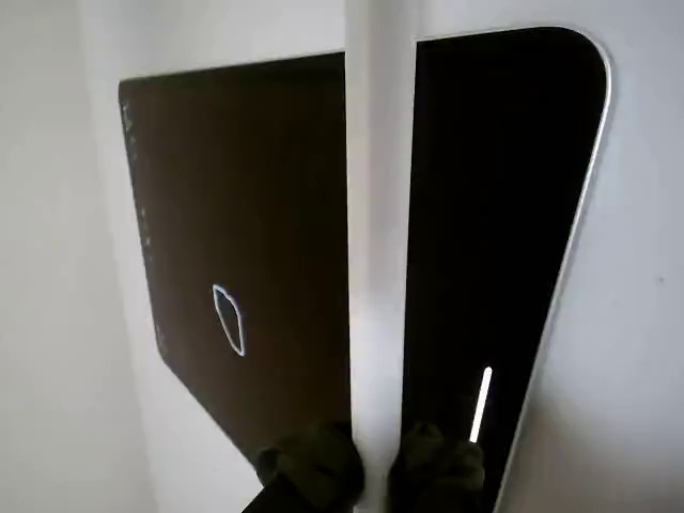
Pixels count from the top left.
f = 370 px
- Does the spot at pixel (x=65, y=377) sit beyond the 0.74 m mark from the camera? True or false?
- false
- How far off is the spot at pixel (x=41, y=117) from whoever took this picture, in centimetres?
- Approximately 33.1 cm.
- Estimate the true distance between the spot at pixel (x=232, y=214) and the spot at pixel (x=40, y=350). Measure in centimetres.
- Close to 32.5 cm.
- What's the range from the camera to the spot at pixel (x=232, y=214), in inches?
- That's 6.7 in.
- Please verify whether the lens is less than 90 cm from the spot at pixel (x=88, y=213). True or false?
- true
